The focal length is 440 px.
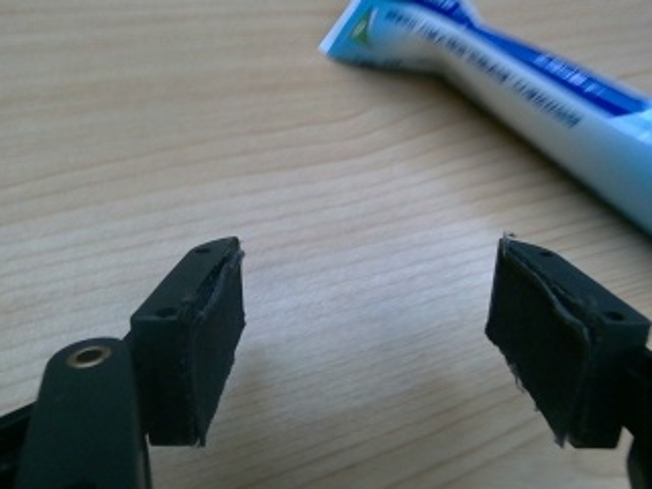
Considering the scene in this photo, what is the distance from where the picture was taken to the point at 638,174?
125mm

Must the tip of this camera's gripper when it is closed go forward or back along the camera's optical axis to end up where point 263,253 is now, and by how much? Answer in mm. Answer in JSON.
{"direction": "forward", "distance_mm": 21}

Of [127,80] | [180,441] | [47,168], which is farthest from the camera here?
[127,80]

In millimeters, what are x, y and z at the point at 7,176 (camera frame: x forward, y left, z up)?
(143, 104, 22)

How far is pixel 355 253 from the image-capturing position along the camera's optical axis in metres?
0.136

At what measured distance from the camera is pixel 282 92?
0.564ft

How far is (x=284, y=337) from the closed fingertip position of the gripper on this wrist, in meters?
0.029

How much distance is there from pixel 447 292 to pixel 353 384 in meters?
0.040

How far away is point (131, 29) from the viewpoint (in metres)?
0.187

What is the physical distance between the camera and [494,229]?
14.5cm

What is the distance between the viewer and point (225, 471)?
10.4cm

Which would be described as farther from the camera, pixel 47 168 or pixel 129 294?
pixel 47 168

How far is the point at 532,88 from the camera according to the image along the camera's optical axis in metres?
0.134

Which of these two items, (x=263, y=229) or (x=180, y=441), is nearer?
(x=180, y=441)

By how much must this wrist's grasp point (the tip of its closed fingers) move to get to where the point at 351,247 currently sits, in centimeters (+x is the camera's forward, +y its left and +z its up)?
(2.4, 0.2, 0.7)

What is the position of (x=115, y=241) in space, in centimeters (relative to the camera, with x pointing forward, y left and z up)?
(13.3, 6.4, 0.1)

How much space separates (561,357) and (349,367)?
2.24 inches

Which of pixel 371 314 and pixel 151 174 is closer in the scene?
pixel 371 314

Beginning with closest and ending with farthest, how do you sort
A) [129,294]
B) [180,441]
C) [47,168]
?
[180,441] < [129,294] < [47,168]

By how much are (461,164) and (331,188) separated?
49 mm

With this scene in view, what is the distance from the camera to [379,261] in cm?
13.6

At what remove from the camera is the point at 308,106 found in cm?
16.9

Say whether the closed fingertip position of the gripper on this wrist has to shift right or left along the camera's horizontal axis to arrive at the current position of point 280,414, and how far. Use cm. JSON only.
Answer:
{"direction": "left", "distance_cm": 2.1}

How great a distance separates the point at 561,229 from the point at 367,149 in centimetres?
7.1

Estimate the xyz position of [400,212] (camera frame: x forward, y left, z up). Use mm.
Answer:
(145, -24, 10)

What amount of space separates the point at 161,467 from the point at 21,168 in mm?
108

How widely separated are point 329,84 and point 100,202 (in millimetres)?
96
